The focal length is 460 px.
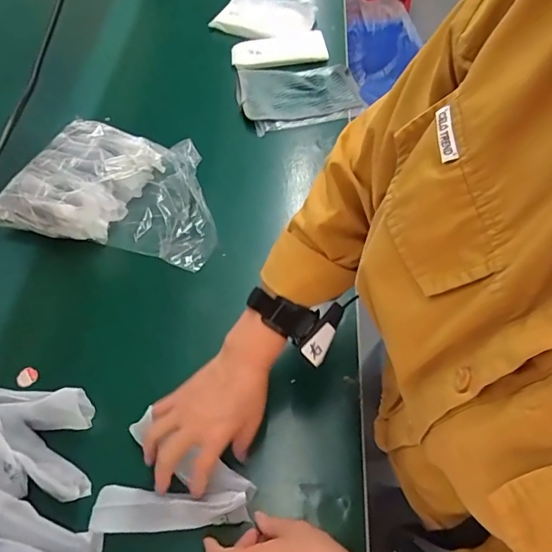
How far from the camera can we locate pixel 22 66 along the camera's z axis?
147.1 centimetres

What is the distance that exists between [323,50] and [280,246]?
25.23 inches

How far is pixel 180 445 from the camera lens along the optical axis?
45.9 centimetres

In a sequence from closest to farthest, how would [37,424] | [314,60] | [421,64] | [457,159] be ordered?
1. [457,159]
2. [421,64]
3. [37,424]
4. [314,60]

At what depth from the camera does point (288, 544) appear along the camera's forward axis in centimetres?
41.6

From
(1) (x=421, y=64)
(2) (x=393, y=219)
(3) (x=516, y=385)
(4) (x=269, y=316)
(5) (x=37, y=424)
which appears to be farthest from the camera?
(5) (x=37, y=424)

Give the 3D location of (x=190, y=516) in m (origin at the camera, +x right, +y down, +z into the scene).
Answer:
(-0.085, 0.239, 0.458)

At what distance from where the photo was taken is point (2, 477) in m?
0.480

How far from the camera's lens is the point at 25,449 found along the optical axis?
505mm

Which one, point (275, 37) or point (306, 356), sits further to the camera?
point (275, 37)

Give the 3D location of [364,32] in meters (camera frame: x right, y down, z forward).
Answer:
(0.371, -1.027, 1.948)

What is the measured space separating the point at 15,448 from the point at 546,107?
0.565m

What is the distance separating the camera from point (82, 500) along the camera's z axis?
49.5 centimetres

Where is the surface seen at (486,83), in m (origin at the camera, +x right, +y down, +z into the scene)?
(0.104, -0.095, 0.229)

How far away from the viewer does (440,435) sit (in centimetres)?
26.1

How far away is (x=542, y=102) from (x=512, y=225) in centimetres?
5.7

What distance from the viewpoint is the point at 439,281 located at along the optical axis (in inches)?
10.19

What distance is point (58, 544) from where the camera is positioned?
1.465 ft

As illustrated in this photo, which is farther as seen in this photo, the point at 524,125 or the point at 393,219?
the point at 393,219

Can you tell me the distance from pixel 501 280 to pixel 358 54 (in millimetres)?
2016

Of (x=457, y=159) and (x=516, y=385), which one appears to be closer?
(x=516, y=385)

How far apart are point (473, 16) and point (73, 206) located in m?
0.535

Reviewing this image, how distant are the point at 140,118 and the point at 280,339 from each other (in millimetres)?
877
